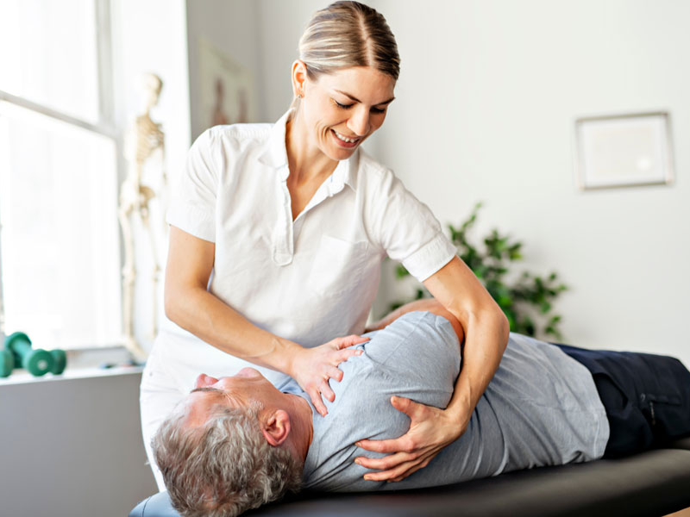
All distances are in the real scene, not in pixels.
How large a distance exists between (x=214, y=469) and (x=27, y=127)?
7.12 ft

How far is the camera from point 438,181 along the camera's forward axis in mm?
4425

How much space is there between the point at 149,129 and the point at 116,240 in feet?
2.19

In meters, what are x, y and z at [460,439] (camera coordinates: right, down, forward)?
(0.21, 0.34, 1.35)

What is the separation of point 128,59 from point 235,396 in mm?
2479

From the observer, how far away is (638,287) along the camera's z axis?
4.15 metres

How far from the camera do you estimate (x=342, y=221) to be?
1556 millimetres

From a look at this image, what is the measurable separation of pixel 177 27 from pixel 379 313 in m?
2.03

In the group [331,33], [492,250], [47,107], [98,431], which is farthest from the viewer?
[492,250]

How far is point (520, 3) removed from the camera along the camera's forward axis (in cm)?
437

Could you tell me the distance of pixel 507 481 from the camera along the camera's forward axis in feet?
4.27

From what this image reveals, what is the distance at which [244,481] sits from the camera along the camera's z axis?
1.13 metres

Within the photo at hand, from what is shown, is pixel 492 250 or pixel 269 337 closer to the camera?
pixel 269 337

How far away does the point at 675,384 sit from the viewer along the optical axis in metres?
1.77

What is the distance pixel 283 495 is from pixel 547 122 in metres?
3.59

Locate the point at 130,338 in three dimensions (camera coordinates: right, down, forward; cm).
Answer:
(-84, 31, 286)

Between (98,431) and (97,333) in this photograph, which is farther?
(97,333)

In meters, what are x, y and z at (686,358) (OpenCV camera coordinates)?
(1.92, 0.56, 4.08)

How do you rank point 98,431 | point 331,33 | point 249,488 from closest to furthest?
point 249,488 < point 331,33 < point 98,431

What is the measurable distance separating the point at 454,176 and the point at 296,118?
2952mm

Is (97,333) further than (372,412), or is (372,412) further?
(97,333)

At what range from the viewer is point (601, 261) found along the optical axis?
4195 millimetres

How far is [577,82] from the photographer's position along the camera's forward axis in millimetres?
4274
